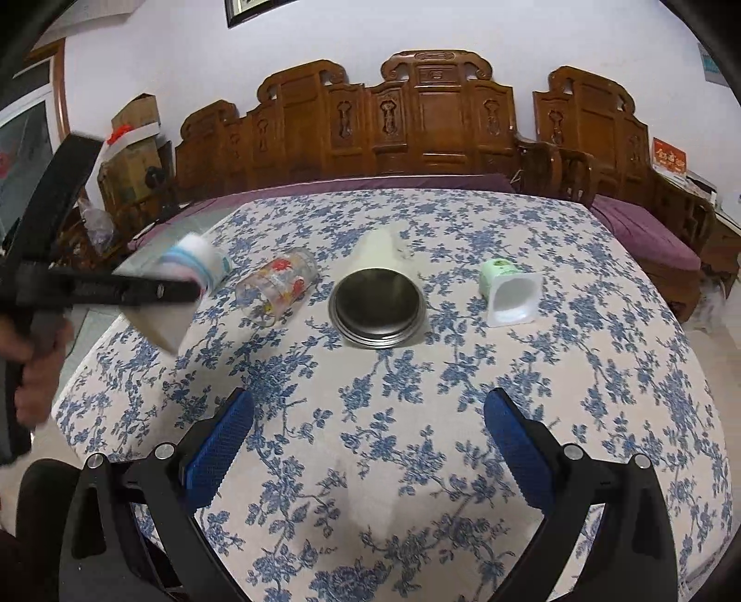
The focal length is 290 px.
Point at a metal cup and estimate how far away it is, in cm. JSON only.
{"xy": [376, 299], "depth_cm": 29.6}
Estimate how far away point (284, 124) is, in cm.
124.5
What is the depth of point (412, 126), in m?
1.114
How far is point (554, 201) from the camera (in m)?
0.577
